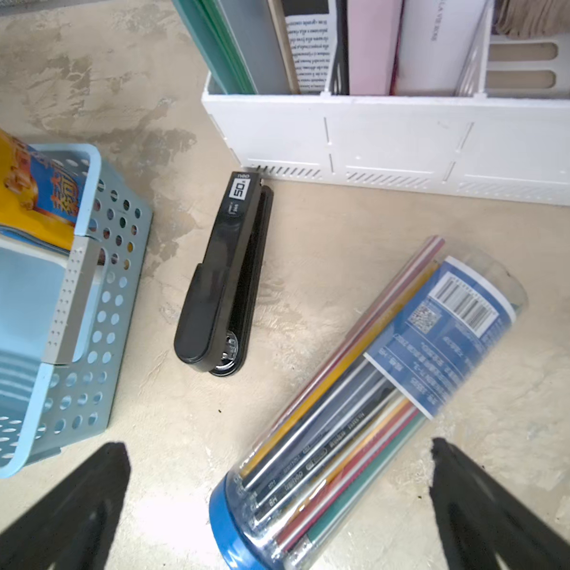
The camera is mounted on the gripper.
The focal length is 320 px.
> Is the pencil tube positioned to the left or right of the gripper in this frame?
right
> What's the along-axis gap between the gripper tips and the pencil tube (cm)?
Looks like 7.2 cm.
